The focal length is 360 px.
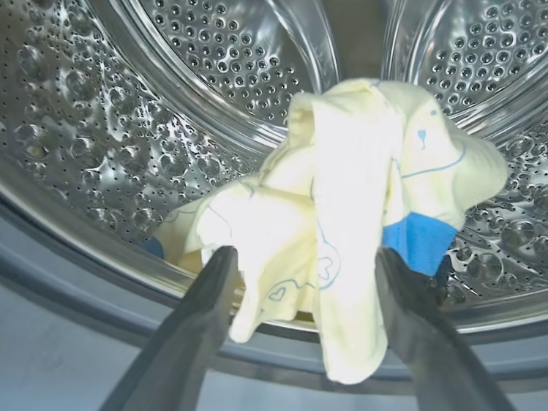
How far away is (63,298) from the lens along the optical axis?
17.3 cm

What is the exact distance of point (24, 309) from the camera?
158 mm

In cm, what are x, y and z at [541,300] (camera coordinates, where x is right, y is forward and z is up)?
(12.5, 15.4, -4.5)

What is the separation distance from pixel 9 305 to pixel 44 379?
34mm

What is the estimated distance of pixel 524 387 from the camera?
0.458 ft

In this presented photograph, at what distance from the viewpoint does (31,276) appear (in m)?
0.167

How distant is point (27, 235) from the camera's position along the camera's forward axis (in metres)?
0.172

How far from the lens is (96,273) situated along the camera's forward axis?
190 mm

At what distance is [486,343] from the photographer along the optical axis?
6.29 inches

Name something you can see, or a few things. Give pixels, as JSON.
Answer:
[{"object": "clothes", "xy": [336, 191]}]

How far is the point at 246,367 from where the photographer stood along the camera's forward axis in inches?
7.48

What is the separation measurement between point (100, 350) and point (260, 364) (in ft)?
0.255

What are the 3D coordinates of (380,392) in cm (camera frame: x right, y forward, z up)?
(5.4, 17.9, -9.6)
